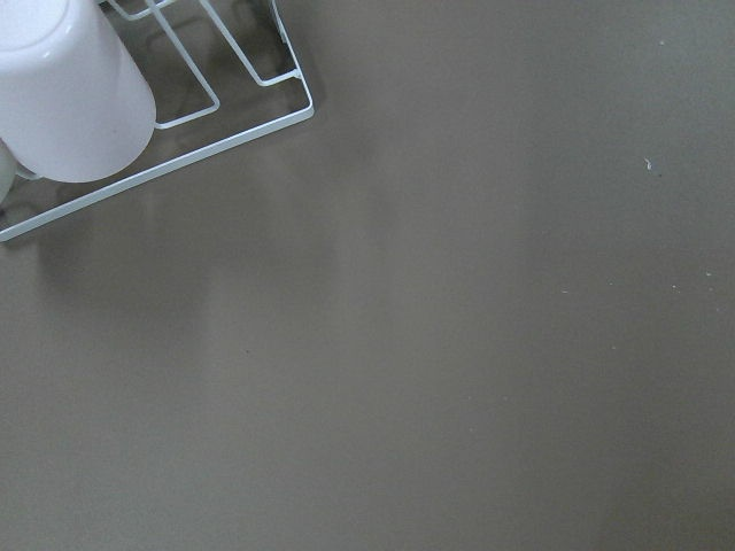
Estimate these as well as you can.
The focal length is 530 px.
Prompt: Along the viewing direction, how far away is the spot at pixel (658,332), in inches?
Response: The spot at pixel (658,332) sits about 14.0 in away.

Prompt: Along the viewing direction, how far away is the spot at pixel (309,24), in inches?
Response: The spot at pixel (309,24) sits about 14.4 in away.

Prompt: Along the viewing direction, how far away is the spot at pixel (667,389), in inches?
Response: The spot at pixel (667,389) sits about 13.9 in away.

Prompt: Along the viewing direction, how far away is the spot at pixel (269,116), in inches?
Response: The spot at pixel (269,116) sits about 14.1 in away.

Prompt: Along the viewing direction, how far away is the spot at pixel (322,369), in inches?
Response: The spot at pixel (322,369) sits about 13.8 in away.

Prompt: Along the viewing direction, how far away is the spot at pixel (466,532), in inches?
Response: The spot at pixel (466,532) sits about 13.6 in away.

